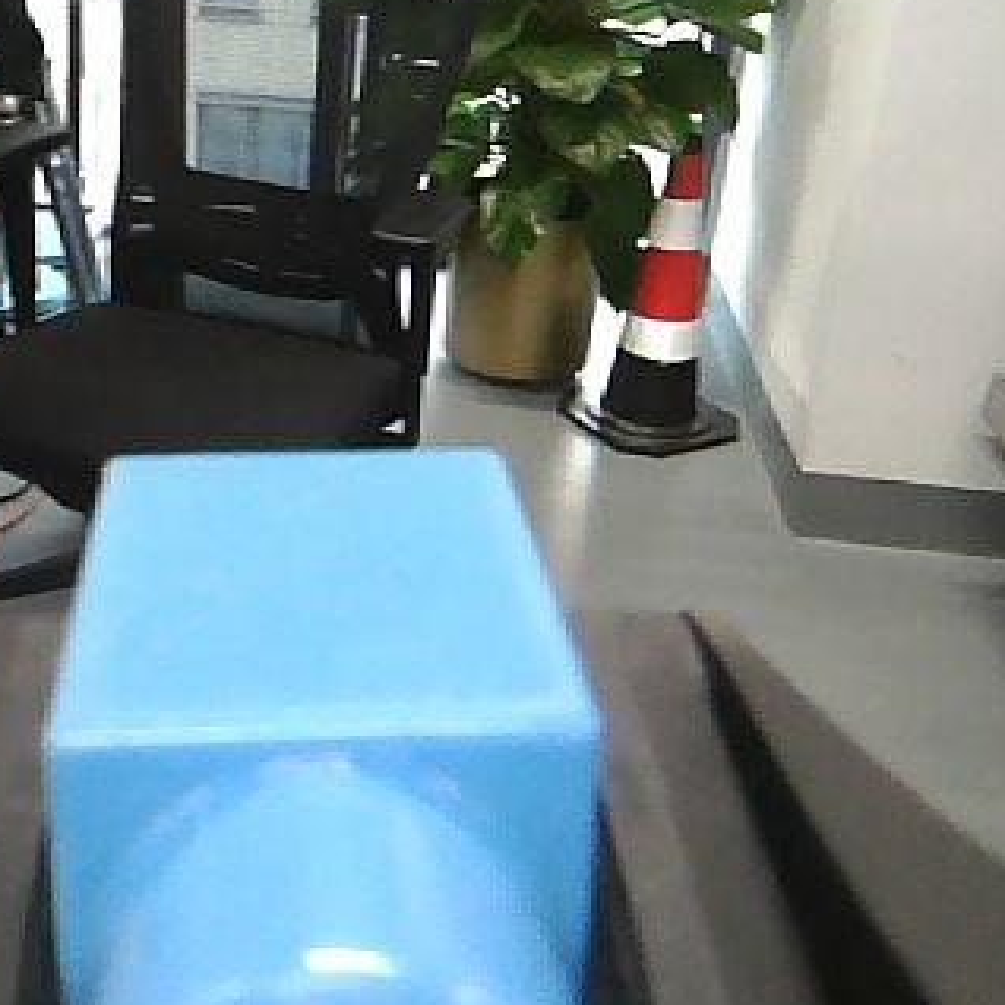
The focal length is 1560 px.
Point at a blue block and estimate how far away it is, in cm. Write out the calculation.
Position in the image: (327, 718)
Endpoints: (52, 790), (595, 781)
Span in pixels = √((595 − 52)² + (790 − 781)²) = 543 px
Actual span ≈ 2.8 cm
Depth = focal length × actual span ÷ span in pixels = 1560 × 2.8 ÷ 543 = 8.0 cm
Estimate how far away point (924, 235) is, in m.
2.16
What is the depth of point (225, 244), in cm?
208.7
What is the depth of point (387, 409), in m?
1.93
